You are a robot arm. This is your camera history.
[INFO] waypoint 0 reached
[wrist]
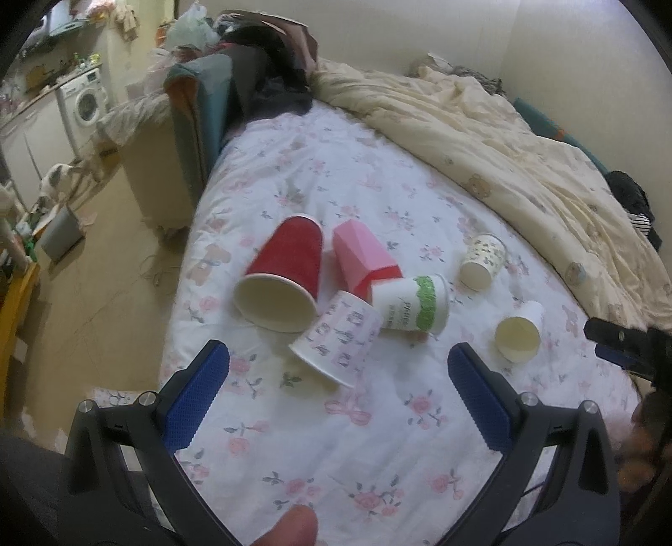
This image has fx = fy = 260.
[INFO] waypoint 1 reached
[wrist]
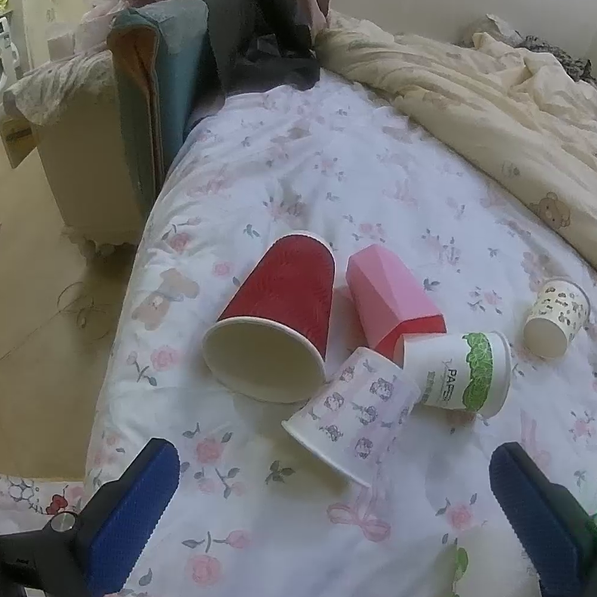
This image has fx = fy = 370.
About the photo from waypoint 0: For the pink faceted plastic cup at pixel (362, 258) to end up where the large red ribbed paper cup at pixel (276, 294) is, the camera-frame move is 8.4 centimeters to the left, 3.5 centimeters down and 5.0 centimeters back.
